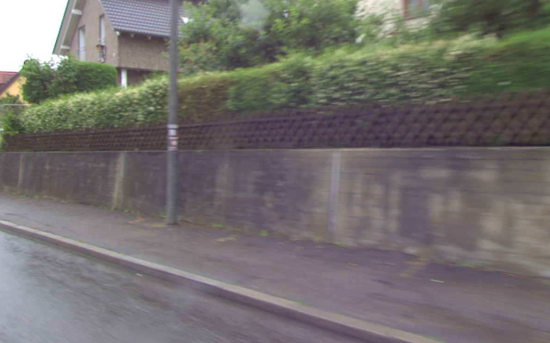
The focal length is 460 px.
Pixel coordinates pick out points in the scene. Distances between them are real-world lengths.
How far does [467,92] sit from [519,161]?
3.43ft

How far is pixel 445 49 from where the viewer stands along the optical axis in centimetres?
558

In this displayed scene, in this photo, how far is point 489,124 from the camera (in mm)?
5162

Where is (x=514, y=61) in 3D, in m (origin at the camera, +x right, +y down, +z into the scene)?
(2.61, -1.16, 4.88)

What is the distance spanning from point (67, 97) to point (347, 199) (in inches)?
505

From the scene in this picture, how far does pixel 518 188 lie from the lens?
474cm

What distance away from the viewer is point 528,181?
15.3 feet

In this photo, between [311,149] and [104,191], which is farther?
[104,191]

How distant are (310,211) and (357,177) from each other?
0.92 meters

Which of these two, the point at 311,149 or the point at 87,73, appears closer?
the point at 311,149

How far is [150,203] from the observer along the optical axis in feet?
31.0

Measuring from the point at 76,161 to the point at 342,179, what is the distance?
8153 mm

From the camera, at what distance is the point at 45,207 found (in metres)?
12.4

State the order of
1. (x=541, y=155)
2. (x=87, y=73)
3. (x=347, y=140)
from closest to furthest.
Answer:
(x=541, y=155)
(x=347, y=140)
(x=87, y=73)

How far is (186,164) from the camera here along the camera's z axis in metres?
8.69

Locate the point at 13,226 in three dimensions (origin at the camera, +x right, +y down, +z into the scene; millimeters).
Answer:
(-5160, 1051, 9498)

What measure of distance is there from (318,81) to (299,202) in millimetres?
1779

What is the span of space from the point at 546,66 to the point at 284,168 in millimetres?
3710

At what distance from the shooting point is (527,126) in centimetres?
473

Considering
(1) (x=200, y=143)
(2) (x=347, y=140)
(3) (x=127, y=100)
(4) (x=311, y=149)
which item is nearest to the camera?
(2) (x=347, y=140)

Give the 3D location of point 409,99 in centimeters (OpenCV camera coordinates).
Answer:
(174, -91, 588)

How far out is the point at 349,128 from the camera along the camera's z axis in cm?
656

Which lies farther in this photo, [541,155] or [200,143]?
[200,143]
